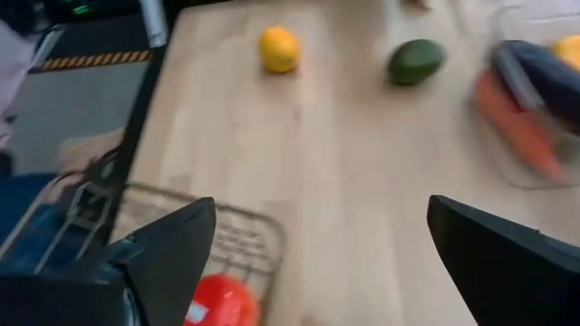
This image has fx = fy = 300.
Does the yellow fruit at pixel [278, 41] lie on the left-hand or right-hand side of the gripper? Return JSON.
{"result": "left"}
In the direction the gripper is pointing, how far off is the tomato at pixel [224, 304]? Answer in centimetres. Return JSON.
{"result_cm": 8.8}
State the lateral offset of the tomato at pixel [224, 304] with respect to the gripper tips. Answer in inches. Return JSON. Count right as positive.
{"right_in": -2.5}
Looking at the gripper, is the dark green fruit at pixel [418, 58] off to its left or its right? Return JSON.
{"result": "right"}
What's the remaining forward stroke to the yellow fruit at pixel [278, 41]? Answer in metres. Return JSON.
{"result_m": 0.348}
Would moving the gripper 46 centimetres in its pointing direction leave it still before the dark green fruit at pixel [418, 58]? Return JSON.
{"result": false}
